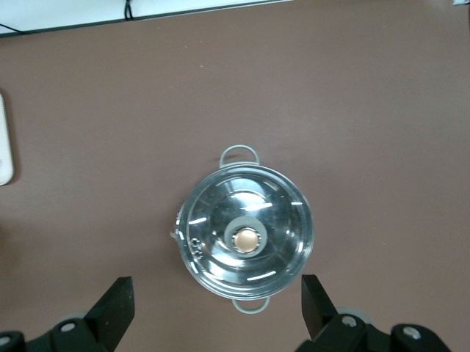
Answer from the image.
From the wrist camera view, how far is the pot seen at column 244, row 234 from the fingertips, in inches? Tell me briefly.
Close to 11.4 in.
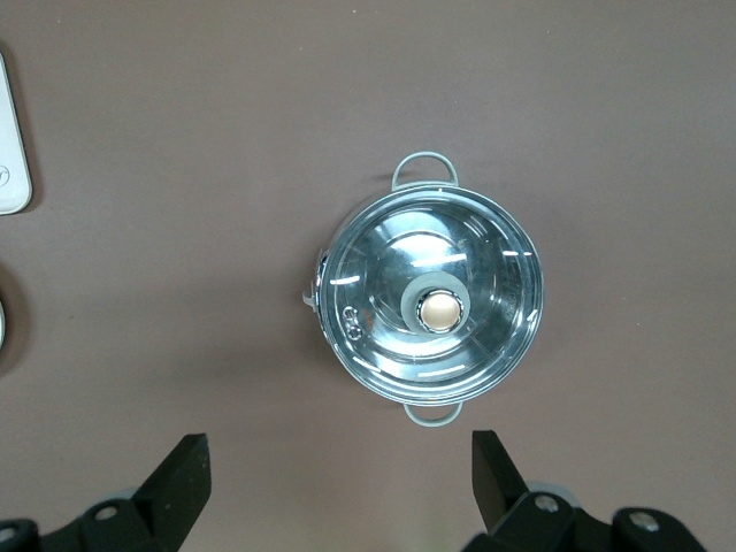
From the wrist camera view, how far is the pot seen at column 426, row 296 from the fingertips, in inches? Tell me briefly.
Close to 10.9 in.
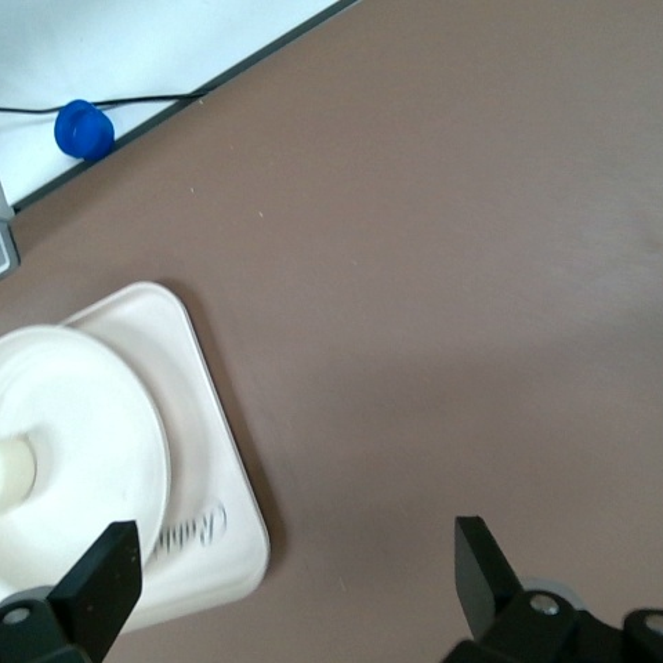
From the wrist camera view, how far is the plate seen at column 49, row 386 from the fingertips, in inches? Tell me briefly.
Close to 12.4 in.
